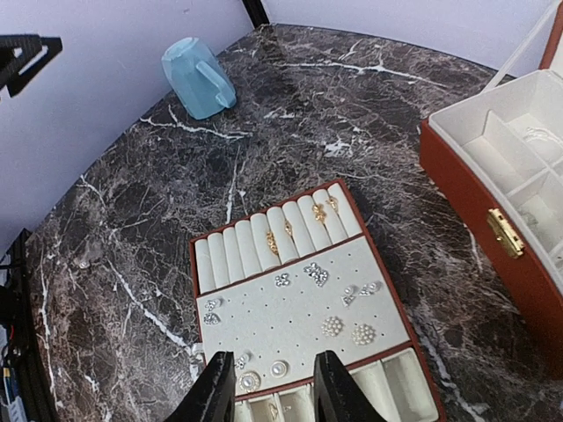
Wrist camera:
the point at 415,230/the point at 209,25 farther from lens = the point at 209,25
d_depth(the point at 157,64, the point at 166,69) = 162mm
distance between the point at 17,203 and the point at 166,69 = 411mm
lens-to-point at 259,411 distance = 184mm
depth order the point at 256,326 vs the point at 17,203 - farther = the point at 17,203
the point at 209,25 to the point at 415,230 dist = 606mm
